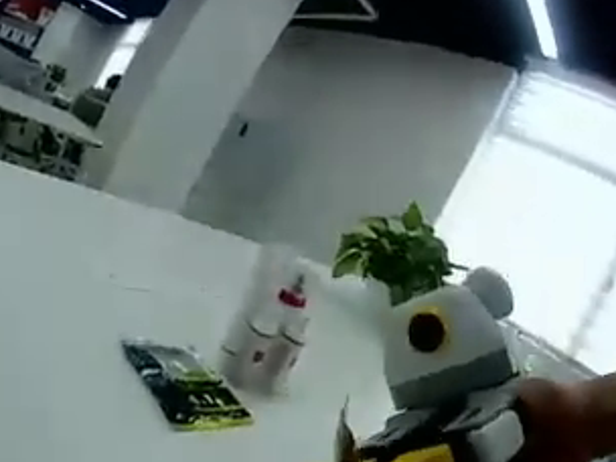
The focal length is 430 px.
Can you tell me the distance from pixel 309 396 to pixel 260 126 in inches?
130.71

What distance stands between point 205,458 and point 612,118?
2.846m

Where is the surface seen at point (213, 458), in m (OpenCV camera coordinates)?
(-0.090, 0.208, 0.348)

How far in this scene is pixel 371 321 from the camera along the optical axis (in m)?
1.244

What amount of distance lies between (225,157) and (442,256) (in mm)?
2890

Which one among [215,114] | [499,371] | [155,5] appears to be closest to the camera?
[499,371]

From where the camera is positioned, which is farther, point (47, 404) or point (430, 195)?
point (430, 195)

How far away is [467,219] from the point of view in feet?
8.307

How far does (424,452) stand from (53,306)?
1.523 ft

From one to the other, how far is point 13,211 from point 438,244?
109.8 cm

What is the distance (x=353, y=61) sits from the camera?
130.71 inches

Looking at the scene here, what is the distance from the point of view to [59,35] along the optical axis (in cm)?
529.1

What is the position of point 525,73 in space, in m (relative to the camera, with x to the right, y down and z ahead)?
(1.464, -1.111, 2.523)

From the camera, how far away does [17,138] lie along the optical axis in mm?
3238

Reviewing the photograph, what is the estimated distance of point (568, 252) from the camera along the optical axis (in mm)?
2139

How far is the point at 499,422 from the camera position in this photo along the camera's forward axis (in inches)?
6.30

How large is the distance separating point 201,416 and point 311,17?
3750 millimetres

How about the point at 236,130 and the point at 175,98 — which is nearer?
the point at 175,98

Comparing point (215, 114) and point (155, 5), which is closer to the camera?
point (215, 114)

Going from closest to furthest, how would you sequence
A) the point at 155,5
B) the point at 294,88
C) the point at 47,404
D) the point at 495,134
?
1. the point at 47,404
2. the point at 495,134
3. the point at 294,88
4. the point at 155,5

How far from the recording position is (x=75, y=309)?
470mm

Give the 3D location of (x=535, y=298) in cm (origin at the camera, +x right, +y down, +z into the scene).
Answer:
(130.3, 36.9, 218.0)

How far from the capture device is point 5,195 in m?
0.674
